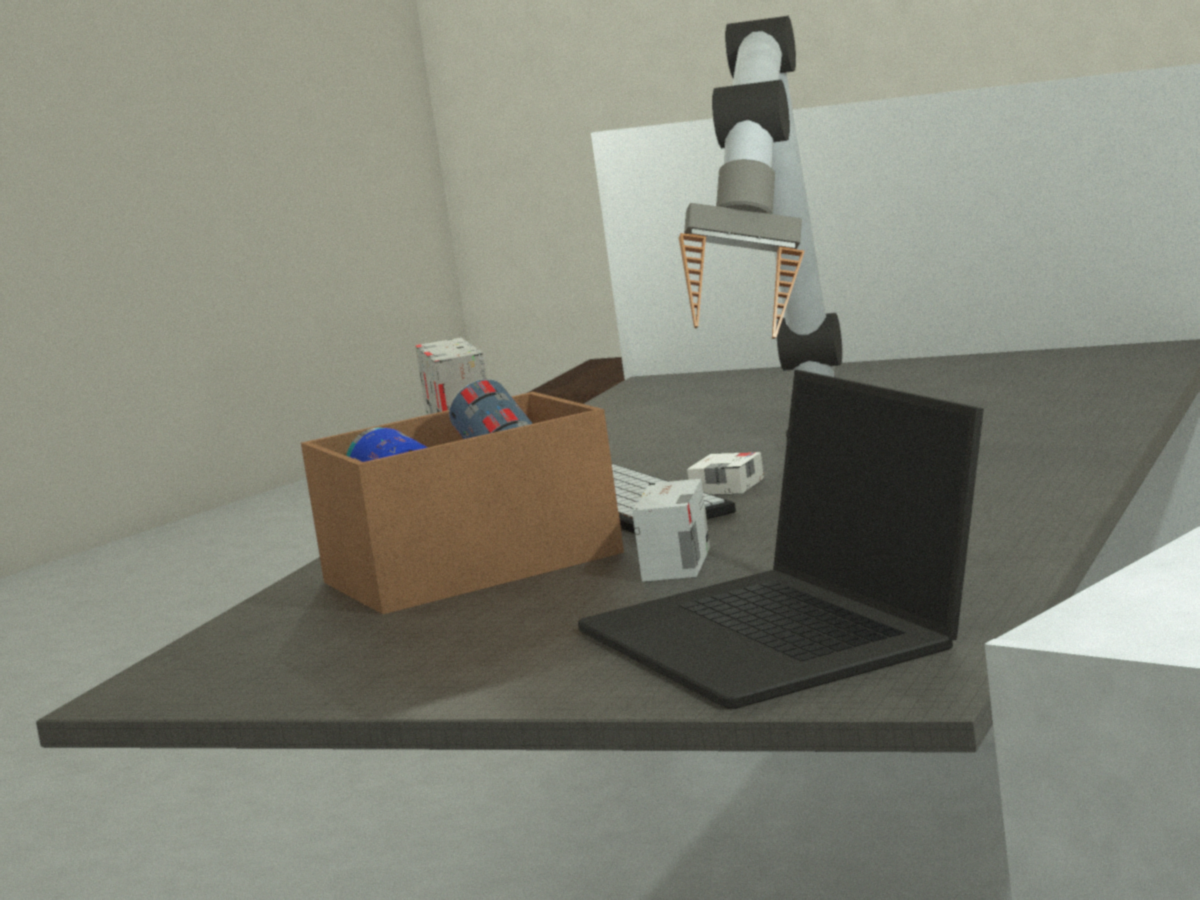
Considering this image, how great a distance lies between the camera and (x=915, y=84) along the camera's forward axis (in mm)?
5707

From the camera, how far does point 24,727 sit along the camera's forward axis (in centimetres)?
450.3

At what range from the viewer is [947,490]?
208.5 centimetres

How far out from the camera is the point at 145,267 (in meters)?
6.152

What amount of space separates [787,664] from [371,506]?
0.593m

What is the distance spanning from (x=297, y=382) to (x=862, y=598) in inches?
177.33

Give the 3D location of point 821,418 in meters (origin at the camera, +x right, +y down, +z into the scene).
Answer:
(0.228, -0.032, 2.308)

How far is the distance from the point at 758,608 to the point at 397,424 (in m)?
0.604

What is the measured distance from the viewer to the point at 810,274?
2886 millimetres

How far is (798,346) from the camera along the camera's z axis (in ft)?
9.583

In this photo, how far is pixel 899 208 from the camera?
3507 mm

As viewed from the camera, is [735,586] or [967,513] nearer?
[967,513]

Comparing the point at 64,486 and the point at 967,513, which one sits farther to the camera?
the point at 64,486

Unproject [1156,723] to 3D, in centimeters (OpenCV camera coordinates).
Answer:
(40.5, 19.9, 163.4)

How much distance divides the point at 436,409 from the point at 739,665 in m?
0.903

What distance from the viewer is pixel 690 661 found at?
2108mm

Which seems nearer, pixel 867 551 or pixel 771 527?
pixel 867 551
